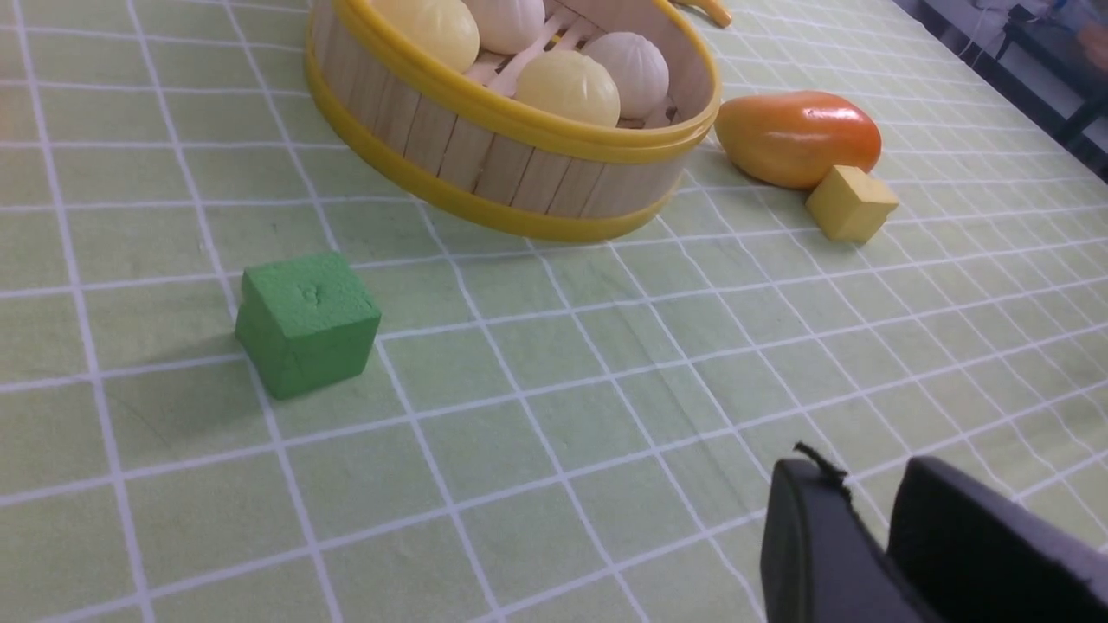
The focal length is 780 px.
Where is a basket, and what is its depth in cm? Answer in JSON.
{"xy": [540, 176], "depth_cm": 37.2}
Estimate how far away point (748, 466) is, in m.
0.36
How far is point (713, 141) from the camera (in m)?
0.58
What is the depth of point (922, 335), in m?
0.51
